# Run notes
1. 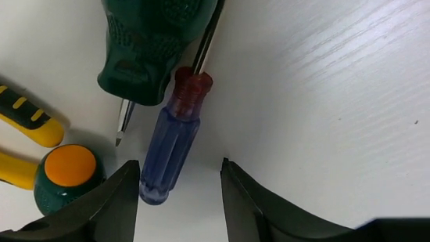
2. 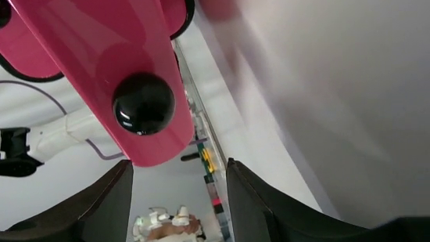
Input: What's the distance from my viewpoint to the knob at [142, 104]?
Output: 0.136 m.
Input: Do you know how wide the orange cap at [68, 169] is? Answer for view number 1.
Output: 0.022 m.
